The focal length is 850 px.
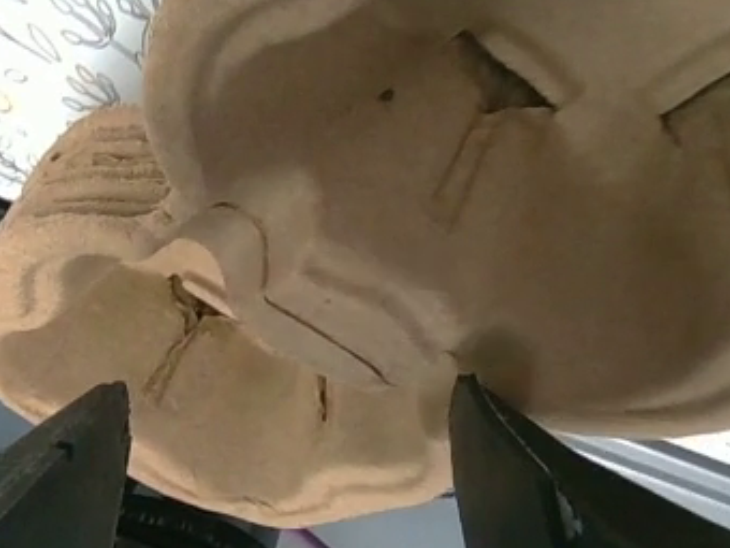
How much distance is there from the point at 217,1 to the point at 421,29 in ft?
0.16

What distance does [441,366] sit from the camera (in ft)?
0.46

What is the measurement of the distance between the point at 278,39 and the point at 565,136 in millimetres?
59

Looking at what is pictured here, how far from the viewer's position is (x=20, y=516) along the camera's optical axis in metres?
0.09

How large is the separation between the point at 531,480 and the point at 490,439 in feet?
0.07

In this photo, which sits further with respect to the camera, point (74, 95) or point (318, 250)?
point (74, 95)

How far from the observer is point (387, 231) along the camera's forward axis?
0.13 m

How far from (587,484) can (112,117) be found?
0.11m

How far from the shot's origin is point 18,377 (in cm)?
18.2

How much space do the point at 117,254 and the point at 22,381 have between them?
6.6 centimetres

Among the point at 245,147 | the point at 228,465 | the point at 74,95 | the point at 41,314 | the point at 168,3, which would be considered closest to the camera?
the point at 168,3

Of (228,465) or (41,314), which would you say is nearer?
(41,314)

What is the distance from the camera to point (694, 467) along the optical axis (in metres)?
0.30

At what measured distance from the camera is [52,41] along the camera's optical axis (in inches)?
7.80

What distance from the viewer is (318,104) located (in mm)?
123

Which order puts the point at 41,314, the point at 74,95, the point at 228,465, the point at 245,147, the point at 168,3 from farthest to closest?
the point at 74,95, the point at 228,465, the point at 41,314, the point at 245,147, the point at 168,3

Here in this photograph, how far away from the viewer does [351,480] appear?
17.7 centimetres

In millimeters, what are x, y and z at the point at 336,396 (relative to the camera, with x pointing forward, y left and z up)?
(176, 6, -26)

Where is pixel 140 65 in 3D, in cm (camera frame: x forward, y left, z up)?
(19.9, 5.4, 5.0)

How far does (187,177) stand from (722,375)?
80 millimetres

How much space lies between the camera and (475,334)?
0.14 metres

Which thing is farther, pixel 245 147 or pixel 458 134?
pixel 458 134

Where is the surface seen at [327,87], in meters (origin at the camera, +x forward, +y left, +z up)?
(0.123, 0.006, 0.027)
